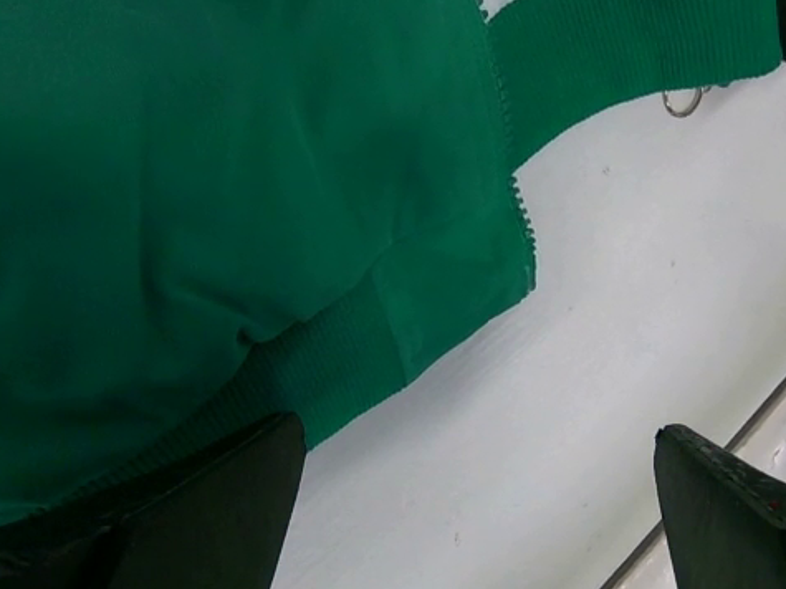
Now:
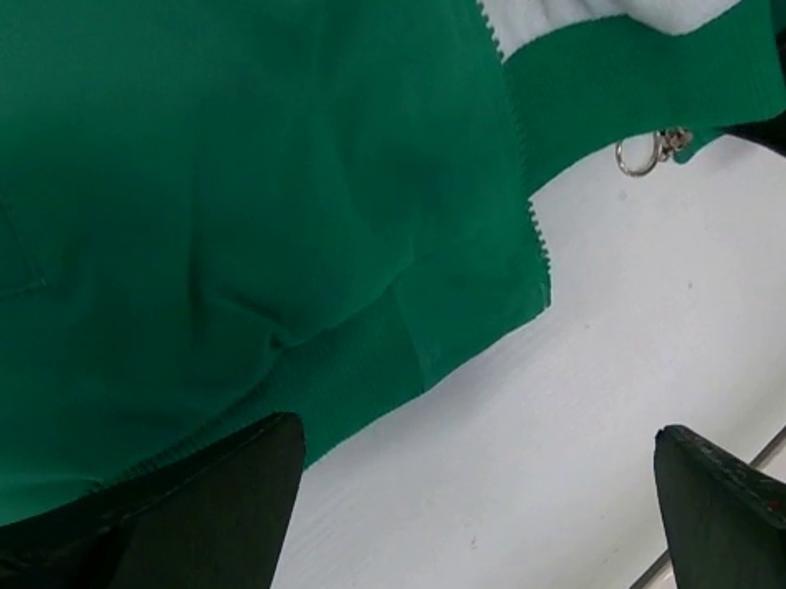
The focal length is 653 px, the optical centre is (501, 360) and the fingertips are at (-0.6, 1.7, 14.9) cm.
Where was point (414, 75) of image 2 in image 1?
[391, 35]
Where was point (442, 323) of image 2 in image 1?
[424, 310]
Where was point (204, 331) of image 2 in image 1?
[161, 328]
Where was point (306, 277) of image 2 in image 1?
[277, 263]
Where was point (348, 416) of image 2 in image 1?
[327, 413]
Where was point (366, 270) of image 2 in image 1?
[342, 254]
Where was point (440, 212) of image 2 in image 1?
[420, 189]
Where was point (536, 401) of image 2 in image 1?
[519, 390]
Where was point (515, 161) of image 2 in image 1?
[499, 132]
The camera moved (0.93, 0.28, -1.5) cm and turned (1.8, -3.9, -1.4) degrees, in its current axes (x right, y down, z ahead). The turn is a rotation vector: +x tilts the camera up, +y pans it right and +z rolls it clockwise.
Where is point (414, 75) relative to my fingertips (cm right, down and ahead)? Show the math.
In image 1: (391, 35)
Lens distortion: small
Without the rotation = (391, 35) rotated by (-1.8, 3.9, 1.4) degrees = (445, 61)
Disparity in x = 445 − 414 = 31 px
Pixels from centre = 445 − 501 = -56 px
Depth = (focal length × move right − pixels from centre × move ahead) ÷ disparity = (653 × 0.93 − (-56) × (-1.5)) ÷ 31 = (607.29 − 84) ÷ 31 = 523.29 ÷ 31 = 16.9 cm
Right of the camera = (x − centre x) × depth ÷ focal length = (414 − 501) × 16.9 ÷ 653 = -2.3 cm
Down from the camera = (y − centre y) × depth ÷ focal length = (75 − 360) × 16.9 ÷ 653 = -7.4 cm
From the fingertips = (right, down, depth) − fingertips = (-2.3, -7.4, 16.9) − (-0.6, 1.7, 14.9) = (-1.7, -9.1, 2.0) cm
Is that point where the fingertips would close? no
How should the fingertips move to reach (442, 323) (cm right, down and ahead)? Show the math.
In image 1: (424, 310)
Lens distortion: small
Without the rotation = (424, 310) rotated by (-1.8, 3.9, 1.4) degrees = (470, 330)
Disparity in x = 470 − 442 = 28 px
Pixels from centre = 470 − 501 = -31 px
Depth = (focal length × move right − pixels from centre × move ahead) ÷ disparity = (653 × 0.93 − (-31) × (-1.5)) ÷ 28 = (607.29 − 46.5) ÷ 28 = 560.79 ÷ 28 = 20.0 cm
Right of the camera = (x − centre x) × depth ÷ focal length = (442 − 501) × 20.0 ÷ 653 = -1.8 cm
Down from the camera = (y − centre y) × depth ÷ focal length = (323 − 360) × 20.0 ÷ 653 = -1.1 cm
From the fingertips = (right, down, depth) − fingertips = (-1.8, -1.1, 20.0) − (-0.6, 1.7, 14.9) = (-1.2, -2.8, 5.1) cm
Is that point where the fingertips would close? no
